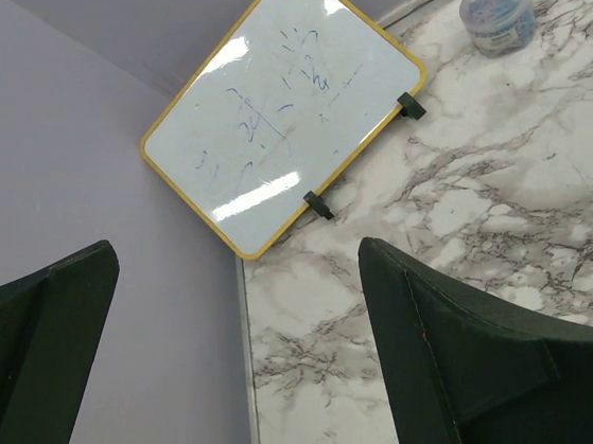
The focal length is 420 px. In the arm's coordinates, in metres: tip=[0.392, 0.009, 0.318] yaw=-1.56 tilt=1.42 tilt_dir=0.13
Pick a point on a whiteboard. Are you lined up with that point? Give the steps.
Whiteboard: at (301, 84)
Where the gripper would land if it went straight down: (458, 347)
Error right in the picture ≈ -0.082 m
Error up in the picture ≈ 0.286 m
Picture right, in the arm's axes = (cos(yaw), sin(yaw)) = (cos(-1.56), sin(-1.56)) = (0.011, -1.000)
Picture up, in the arm's axes = (-sin(yaw), cos(yaw)) = (1.000, 0.011)
Move = error right · picture right + error up · picture up = -0.082 · (0.011, -1.000) + 0.286 · (1.000, 0.011) = (0.285, 0.085) m
Goal = tip + move = (0.392, 0.009) + (0.285, 0.085) = (0.677, 0.094) m
Distance to move = √(0.285² + 0.085²) = 0.297 m
Lined up (within 0.02 m)? 0.297 ≥ 0.02, so no
